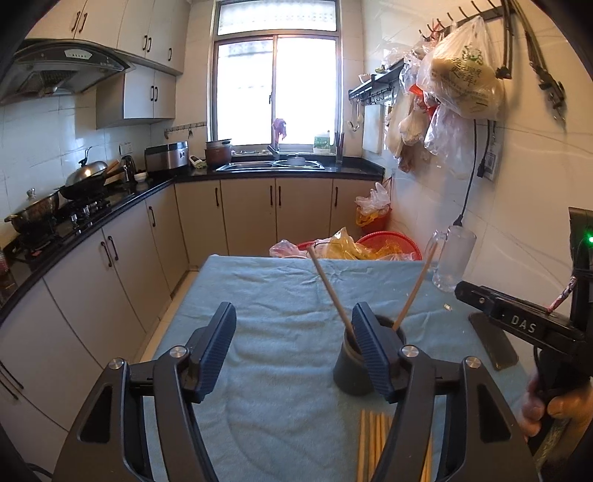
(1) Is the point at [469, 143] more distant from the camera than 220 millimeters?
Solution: Yes
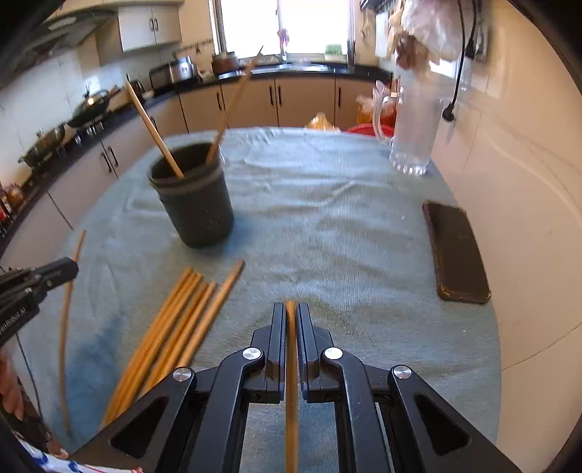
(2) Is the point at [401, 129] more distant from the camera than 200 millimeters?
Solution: Yes
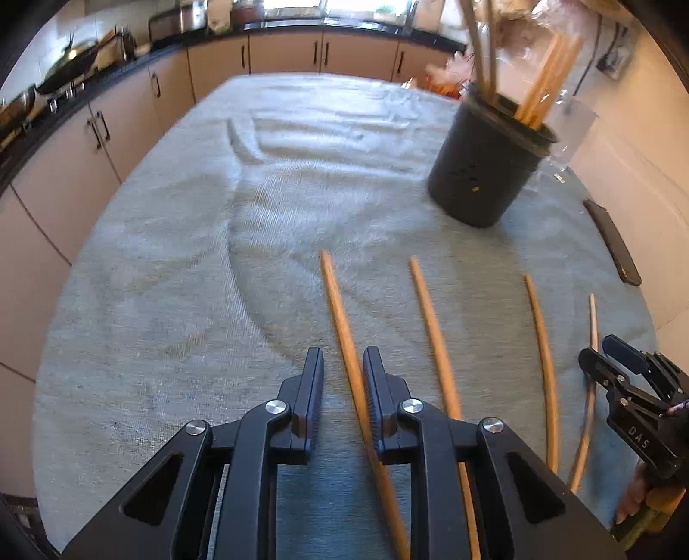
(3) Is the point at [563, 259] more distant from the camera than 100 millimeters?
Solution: Yes
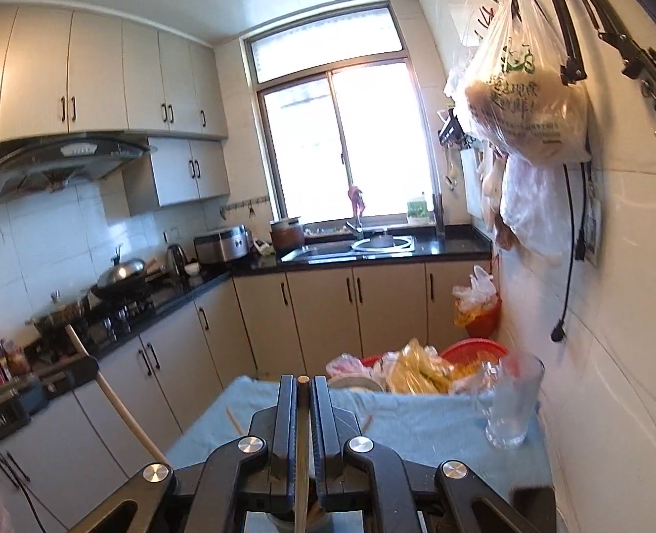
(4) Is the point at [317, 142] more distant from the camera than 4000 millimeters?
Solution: No
